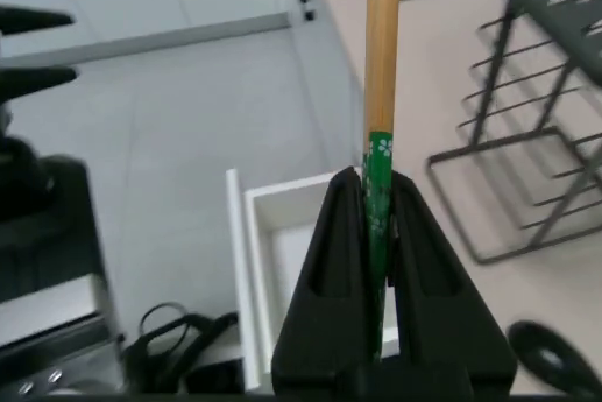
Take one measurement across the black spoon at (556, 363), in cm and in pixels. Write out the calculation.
Physical size ≈ 3.1 cm
Edges: (542, 380), (571, 346)
Size in the image = √((571 − 542)² + (380 − 346)²) = 45 px
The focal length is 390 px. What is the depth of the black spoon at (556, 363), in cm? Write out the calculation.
Depth = focal length × physical size ÷ size in the image = 390 × 3.1 ÷ 45 = 26.9 cm
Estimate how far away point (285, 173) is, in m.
1.31
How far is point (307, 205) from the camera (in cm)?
73.3
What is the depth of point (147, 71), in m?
1.65
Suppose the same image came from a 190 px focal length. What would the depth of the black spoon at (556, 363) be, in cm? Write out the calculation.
Depth = focal length × physical size ÷ size in the image = 190 × 3.1 ÷ 45 = 13.1 cm
